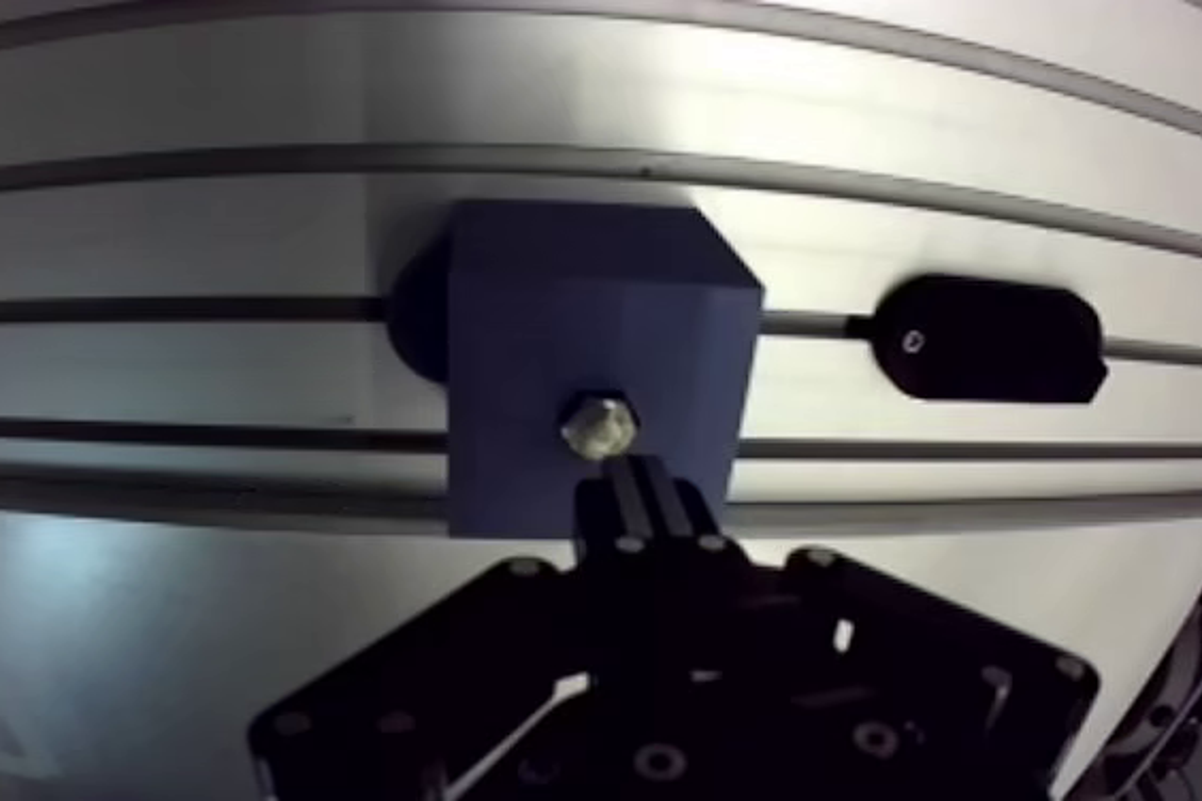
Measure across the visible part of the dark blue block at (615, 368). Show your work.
Physical span: about 7.3 cm
Edge pixels: (448, 368), (749, 368)
Span in pixels = 749 - 448 = 301 px
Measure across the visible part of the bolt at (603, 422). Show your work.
Physical span: about 1.8 cm
Edge pixels: (574, 452), (625, 401)
Span in pixels = sqrt((625 - 574)^2 + (452 - 401)^2) = 72 px
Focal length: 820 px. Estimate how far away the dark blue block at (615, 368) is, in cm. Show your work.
Distance from the camera = focal length * physical span / span in pixels = 820 * 7.3 / 301 = 19.9 cm
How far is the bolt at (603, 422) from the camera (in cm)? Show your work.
Distance from the camera = focal length * physical span / span in pixels = 820 * 1.8 / 72 = 20.5 cm
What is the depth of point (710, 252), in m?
0.204
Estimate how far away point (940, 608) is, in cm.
11.3
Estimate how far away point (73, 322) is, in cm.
26.3
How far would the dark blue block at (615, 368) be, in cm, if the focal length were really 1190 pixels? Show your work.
Distance from the camera = focal length * physical span / span in pixels = 1190 * 7.3 / 301 = 28.9 cm
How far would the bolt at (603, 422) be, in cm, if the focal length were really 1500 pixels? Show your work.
Distance from the camera = focal length * physical span / span in pixels = 1500 * 1.8 / 72 = 37.5 cm
